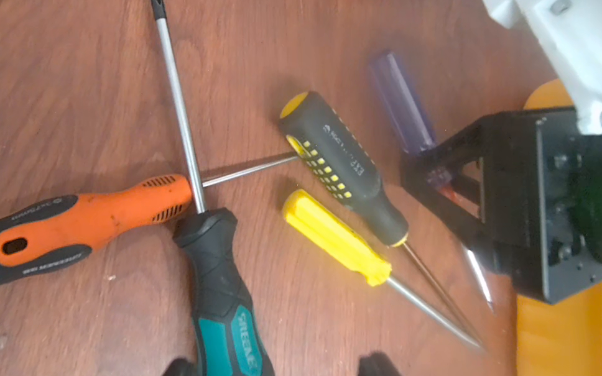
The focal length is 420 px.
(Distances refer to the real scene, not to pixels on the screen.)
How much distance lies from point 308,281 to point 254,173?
0.201 feet

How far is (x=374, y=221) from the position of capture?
0.760ft

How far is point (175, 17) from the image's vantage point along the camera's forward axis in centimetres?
20.3

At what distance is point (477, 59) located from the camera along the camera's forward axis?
297mm

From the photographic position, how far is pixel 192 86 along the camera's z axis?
20.5 cm

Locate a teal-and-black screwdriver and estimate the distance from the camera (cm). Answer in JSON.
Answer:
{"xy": [233, 348], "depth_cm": 18.1}

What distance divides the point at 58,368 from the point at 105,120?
0.325 feet

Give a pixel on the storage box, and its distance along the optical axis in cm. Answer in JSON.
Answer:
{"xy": [560, 368], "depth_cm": 25.9}

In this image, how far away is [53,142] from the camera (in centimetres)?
17.7

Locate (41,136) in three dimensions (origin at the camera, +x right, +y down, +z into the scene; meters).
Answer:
(-0.113, -0.021, 0.175)

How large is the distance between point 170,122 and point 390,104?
13.3cm

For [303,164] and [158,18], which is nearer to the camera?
[158,18]

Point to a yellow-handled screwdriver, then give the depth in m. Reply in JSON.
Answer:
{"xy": [334, 235], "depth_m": 0.219}

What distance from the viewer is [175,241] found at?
0.603 feet

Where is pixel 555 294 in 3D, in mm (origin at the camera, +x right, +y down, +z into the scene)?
(94, 36, 165)

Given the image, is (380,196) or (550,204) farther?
(380,196)

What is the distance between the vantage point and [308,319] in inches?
9.04

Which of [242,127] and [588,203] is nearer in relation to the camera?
[588,203]

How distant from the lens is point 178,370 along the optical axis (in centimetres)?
8.9

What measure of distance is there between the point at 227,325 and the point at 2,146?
0.117 metres
